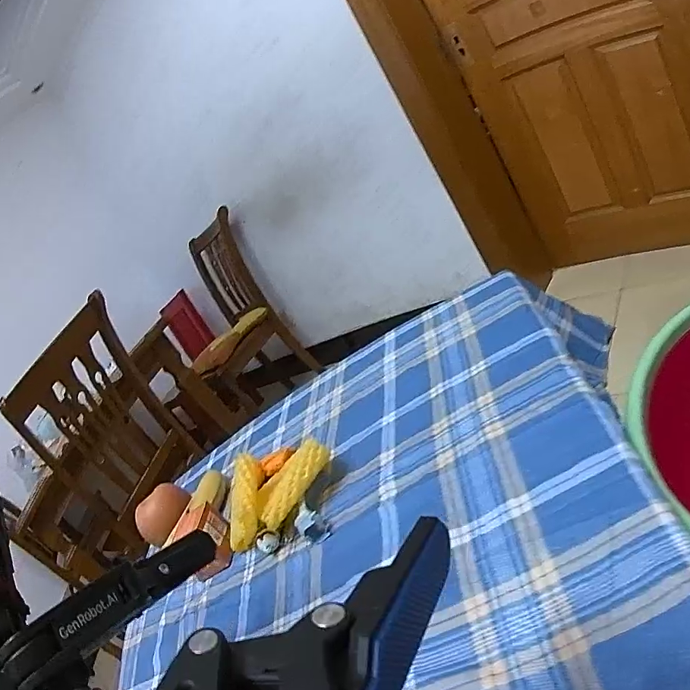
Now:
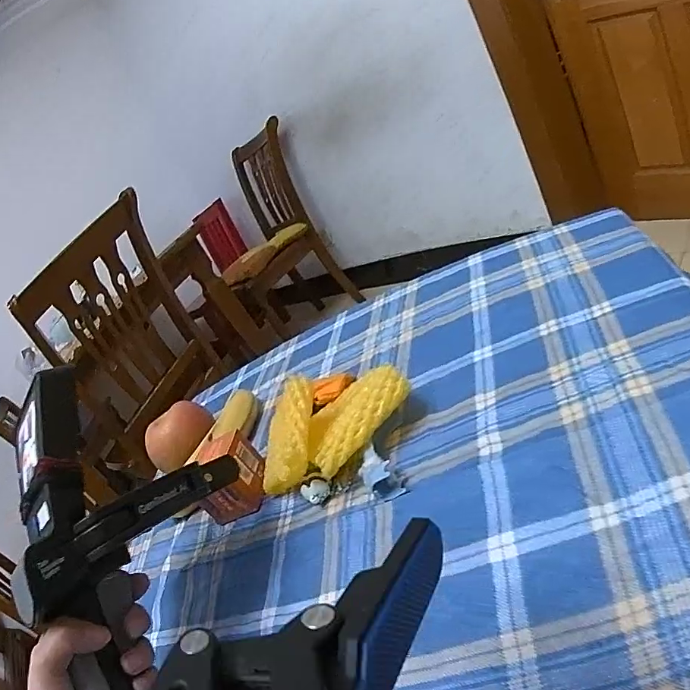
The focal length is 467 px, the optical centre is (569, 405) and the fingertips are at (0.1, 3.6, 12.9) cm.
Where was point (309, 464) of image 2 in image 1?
[258, 522]
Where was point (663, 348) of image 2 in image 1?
[519, 394]
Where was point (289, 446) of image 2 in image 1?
[242, 509]
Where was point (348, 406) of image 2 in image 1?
[286, 474]
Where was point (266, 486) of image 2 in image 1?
[233, 545]
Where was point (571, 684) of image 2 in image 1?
[431, 664]
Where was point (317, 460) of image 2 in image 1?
[263, 518]
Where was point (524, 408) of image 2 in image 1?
[413, 459]
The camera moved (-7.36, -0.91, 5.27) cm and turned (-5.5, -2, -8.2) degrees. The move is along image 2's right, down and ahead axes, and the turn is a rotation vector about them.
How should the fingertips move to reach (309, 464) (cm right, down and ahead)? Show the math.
Same point in image 1: (258, 522)
Lens distortion: too large to triangulate
Depth by eye ≈ 23.2 cm
Right of the camera ≈ -14.7 cm
Down from the camera ≈ 3.3 cm
Offset = (right, down, depth) − fingertips = (-14.7, 3.3, 23.2) − (0.1, 3.6, 12.9) = (-14.8, -0.3, 10.3) cm
Between the fingers? no
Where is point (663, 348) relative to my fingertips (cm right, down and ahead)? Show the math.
Same point in image 1: (519, 394)
Lens distortion: small
With the camera's turn undone = (519, 394) rotated by (5.5, 2, 8.2) degrees = (540, 343)
Shift in x = 540 − 663 = -123 px
Pixels from centre = 540 − 569 = -29 px
Depth = (focal length × move right − pixels from centre × move ahead) / shift = (467 × (-7.36) − (-29) × 5.27) / (-123) = (-3437.12 − (-152.83)) / (-123) = -3284.29 / (-123) = 26.7 cm
Right of the camera ≈ 5.5 cm
Down from the camera ≈ -3.4 cm
Offset = (right, down, depth) − fingertips = (5.5, -3.4, 26.7) − (0.1, 3.6, 12.9) = (5.4, -7.0, 13.8) cm
Between the fingers? no
